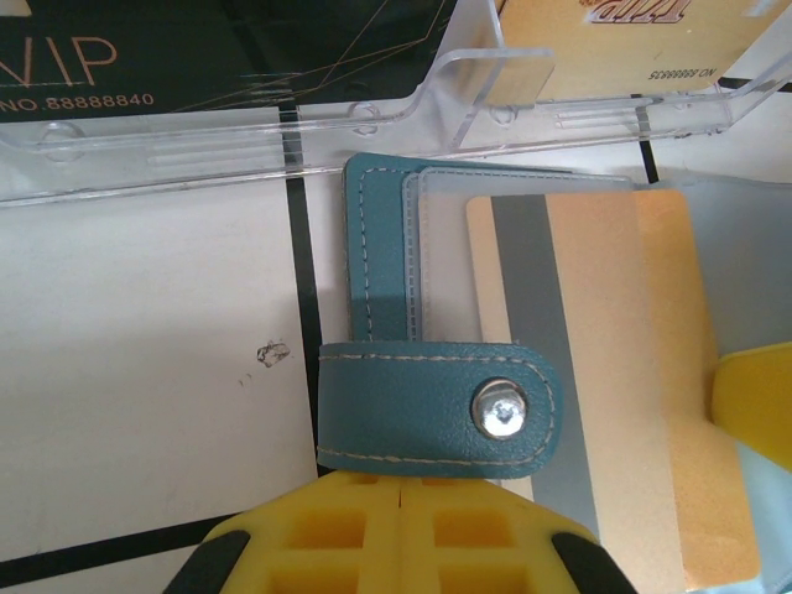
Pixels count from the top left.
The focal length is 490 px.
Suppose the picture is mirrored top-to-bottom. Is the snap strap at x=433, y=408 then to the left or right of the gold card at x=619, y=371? left
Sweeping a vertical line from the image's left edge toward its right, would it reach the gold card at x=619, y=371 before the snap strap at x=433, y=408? no
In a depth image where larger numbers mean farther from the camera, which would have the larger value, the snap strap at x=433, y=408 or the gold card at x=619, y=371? the gold card
